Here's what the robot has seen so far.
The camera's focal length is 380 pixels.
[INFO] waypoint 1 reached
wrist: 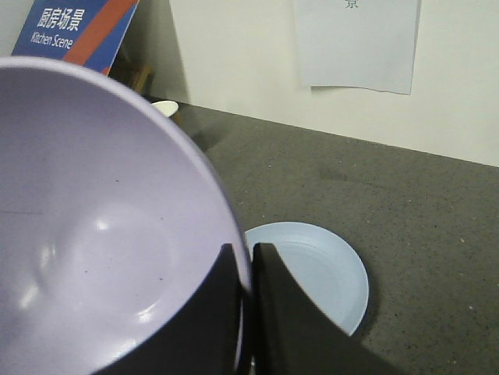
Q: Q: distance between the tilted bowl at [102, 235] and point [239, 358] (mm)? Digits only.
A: 89
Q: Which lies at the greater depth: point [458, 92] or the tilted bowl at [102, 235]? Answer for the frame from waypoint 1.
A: point [458, 92]
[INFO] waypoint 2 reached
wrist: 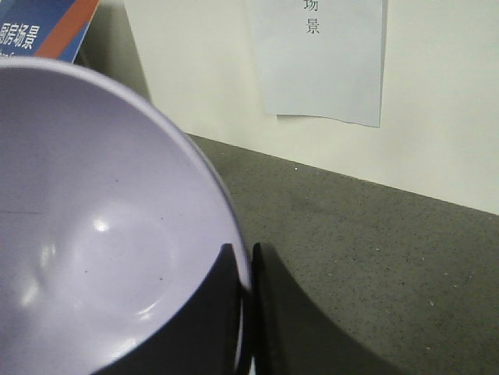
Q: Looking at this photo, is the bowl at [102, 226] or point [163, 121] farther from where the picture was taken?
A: bowl at [102, 226]
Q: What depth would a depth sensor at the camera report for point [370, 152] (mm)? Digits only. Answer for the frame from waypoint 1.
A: 752
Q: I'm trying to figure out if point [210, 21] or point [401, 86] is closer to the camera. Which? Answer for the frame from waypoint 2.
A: point [401, 86]
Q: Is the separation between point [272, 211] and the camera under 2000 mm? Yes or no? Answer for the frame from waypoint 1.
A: yes
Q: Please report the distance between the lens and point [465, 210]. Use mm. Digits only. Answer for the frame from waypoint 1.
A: 591
